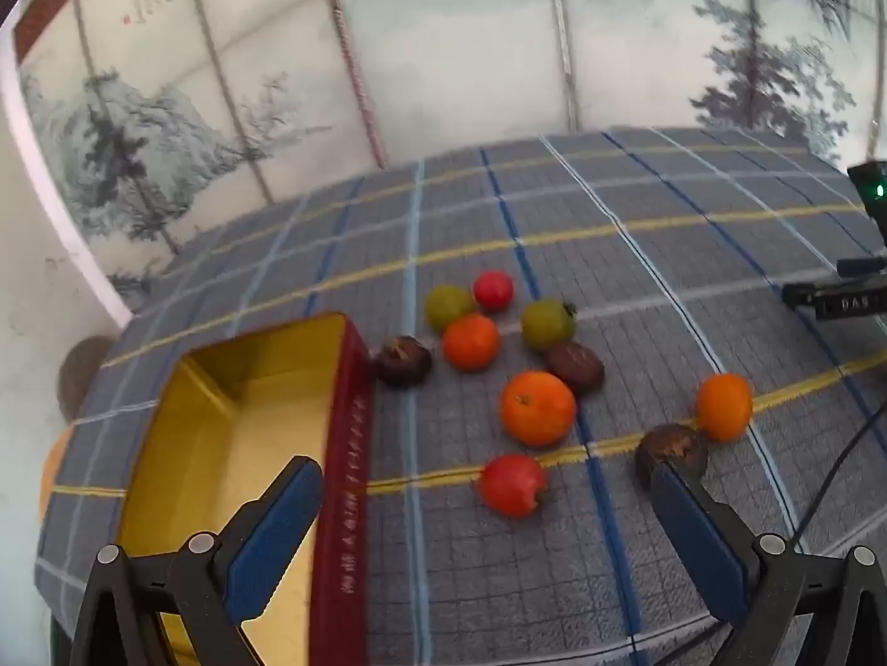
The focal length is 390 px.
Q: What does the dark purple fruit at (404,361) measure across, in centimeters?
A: About 3.6 centimeters
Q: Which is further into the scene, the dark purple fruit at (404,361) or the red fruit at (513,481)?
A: The dark purple fruit
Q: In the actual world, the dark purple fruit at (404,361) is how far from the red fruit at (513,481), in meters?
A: About 0.113 meters
